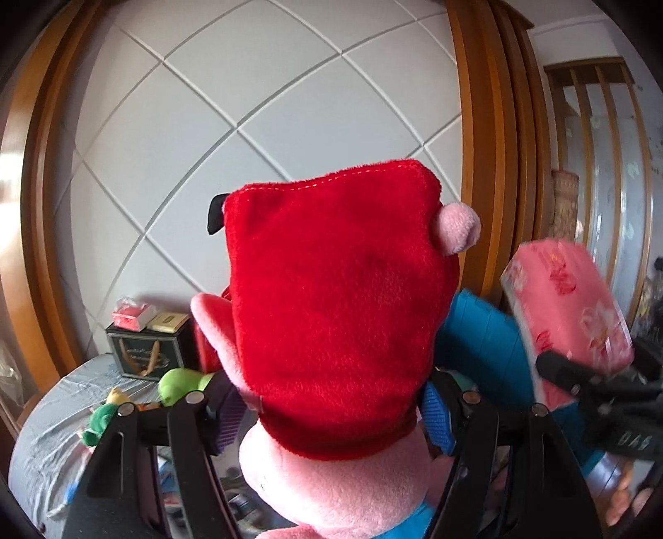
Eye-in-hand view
Q: What distance is there between the blue container near column 480, row 331 and the red dress near column 340, row 299? Answer in mm. Answer in JSON.
A: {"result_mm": 579}
Q: Between the red dress near column 340, row 299 and the dark box near column 145, row 353, which is nearer the lens? Answer in JSON.
A: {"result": "red dress"}
Q: What's the depth of the blue container near column 480, row 331 in this frame? Answer in mm. Answer in JSON.
A: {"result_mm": 515}
Q: How far into the scene is the point at column 312, row 91, counting from the camera? Answer in mm. Answer in JSON.
A: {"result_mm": 577}
Q: Where along the depth axis is the point at column 342, row 481, counting from the camera? Answer in mm. Answer in JSON.
A: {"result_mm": 70}
Q: For this image, is the camera closer to the point at column 268, row 363 or not, when compared with the point at column 138, row 234? Answer in JSON.
A: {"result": true}
Q: Compute the depth of the point at column 262, row 223 in camera coordinates. Answer in mm. Answer in JSON.
A: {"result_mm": 73}
Q: What's the distance to the point at column 375, row 246 from the camera position? Answer in mm. Answer in JSON.
A: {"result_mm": 71}
